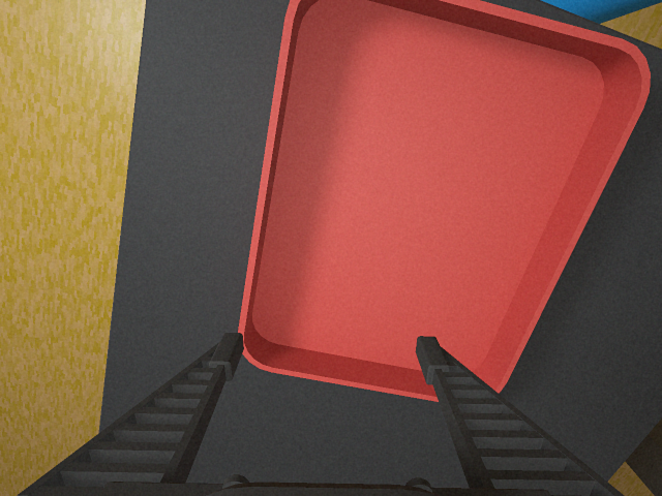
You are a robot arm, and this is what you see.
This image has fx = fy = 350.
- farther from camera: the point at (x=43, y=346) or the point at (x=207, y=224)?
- The point at (x=43, y=346)
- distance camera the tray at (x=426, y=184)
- 300 mm
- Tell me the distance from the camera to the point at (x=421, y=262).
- 326 mm
